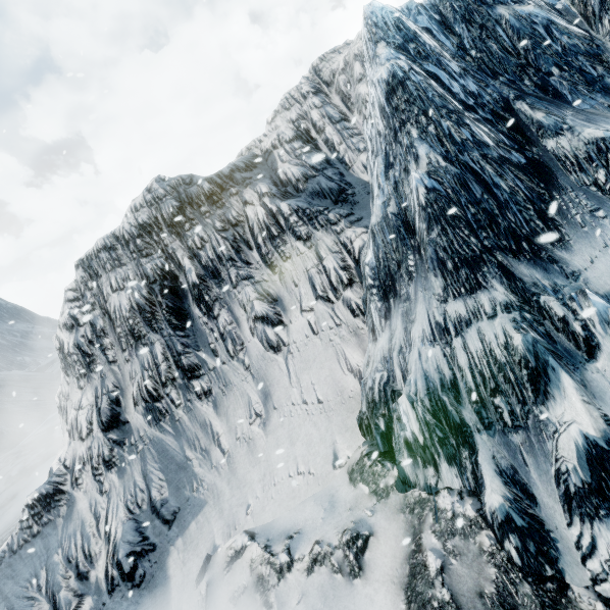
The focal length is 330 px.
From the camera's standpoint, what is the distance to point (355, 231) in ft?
21.1

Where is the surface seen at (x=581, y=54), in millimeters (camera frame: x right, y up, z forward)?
(3819, 3452, 4459)

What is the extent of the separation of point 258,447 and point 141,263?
4648mm

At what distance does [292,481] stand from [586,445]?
345 centimetres

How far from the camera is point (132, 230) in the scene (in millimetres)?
7373

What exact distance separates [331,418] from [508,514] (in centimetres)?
273

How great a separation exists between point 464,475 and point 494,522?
0.40 metres

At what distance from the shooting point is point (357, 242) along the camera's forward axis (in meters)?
6.22

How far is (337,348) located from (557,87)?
4804mm

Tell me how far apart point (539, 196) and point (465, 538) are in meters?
3.69

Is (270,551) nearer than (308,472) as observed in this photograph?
Yes

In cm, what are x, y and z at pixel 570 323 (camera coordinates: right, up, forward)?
(246, -17, 296)

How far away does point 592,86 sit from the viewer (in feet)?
13.9

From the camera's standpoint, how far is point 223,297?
6.82 meters

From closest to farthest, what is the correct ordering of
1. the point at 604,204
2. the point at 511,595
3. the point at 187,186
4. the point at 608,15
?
the point at 511,595 < the point at 604,204 < the point at 608,15 < the point at 187,186

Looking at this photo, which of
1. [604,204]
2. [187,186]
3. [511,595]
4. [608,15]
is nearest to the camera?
[511,595]

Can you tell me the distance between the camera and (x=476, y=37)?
17.2ft

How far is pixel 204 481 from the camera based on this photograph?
518cm

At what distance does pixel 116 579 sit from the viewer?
4457 mm

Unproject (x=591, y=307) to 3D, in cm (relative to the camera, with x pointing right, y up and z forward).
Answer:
(256, -2, 285)

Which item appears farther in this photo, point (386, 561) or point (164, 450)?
point (164, 450)

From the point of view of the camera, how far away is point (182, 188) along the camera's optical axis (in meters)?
7.83

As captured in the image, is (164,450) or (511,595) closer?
(511,595)
